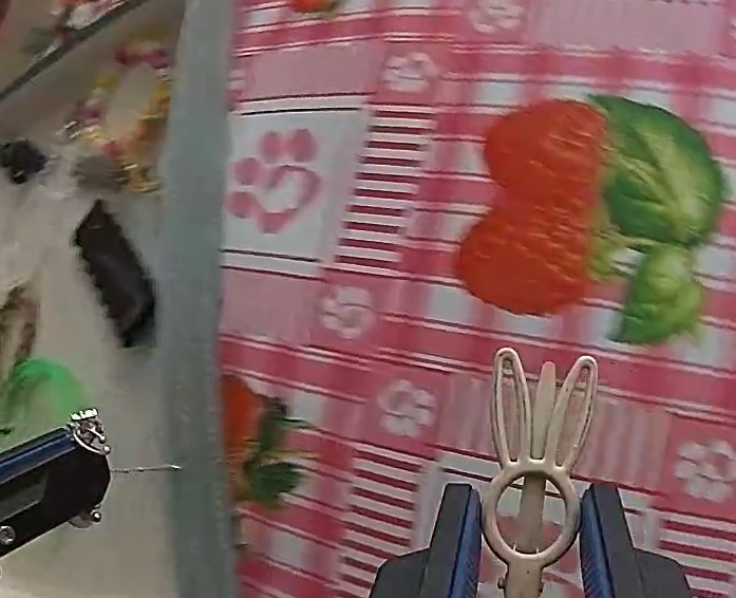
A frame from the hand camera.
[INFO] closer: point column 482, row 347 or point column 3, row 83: Point column 482, row 347.
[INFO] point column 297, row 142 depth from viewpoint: 26.1 cm.
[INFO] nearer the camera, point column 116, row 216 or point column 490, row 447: Point column 490, row 447.
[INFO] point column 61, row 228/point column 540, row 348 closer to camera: Point column 540, row 348.
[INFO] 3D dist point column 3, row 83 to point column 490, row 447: 67.6 cm.
